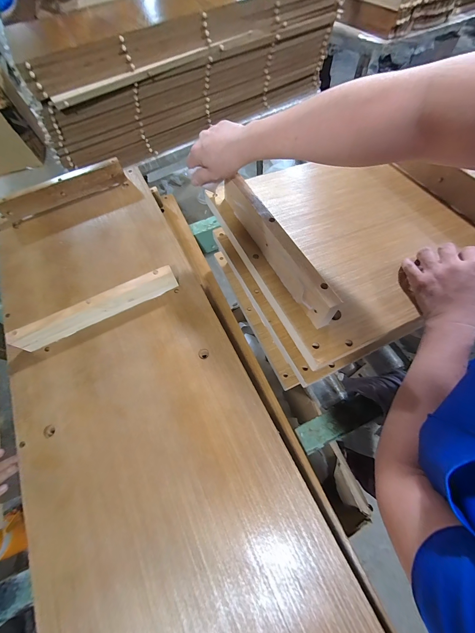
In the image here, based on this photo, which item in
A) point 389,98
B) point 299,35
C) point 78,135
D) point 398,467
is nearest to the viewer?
point 389,98

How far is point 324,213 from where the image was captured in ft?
1.523

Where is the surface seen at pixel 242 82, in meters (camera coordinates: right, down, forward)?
(0.019, -0.899, 0.951)

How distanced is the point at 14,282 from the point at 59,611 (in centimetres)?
58.8

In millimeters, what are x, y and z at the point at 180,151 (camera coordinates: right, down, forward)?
(-234, -677, 1015)

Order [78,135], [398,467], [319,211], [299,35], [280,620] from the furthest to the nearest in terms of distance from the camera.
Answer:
[299,35] > [78,135] > [319,211] > [280,620] > [398,467]

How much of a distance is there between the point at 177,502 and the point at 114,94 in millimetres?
1107

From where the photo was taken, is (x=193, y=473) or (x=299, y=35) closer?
(x=193, y=473)

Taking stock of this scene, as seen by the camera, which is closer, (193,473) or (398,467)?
(398,467)

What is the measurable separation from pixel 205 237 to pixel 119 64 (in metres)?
0.563

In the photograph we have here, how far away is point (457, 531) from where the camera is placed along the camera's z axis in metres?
0.178

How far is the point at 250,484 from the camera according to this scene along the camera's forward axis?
377 millimetres

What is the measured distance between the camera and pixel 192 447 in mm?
406

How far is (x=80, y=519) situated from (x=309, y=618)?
0.337 metres

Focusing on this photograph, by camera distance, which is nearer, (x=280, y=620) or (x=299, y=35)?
(x=280, y=620)

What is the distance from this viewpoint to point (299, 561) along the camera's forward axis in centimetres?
33.8

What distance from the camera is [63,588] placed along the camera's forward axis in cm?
34.4

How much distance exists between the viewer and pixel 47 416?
435 mm

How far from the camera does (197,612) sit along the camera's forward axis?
0.322 meters

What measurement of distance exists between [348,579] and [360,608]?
29mm

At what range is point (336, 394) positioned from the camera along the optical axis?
516 millimetres

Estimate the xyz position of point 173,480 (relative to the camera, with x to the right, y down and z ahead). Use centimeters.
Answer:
(-10.1, 25.6, 38.8)

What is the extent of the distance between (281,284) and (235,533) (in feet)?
1.202
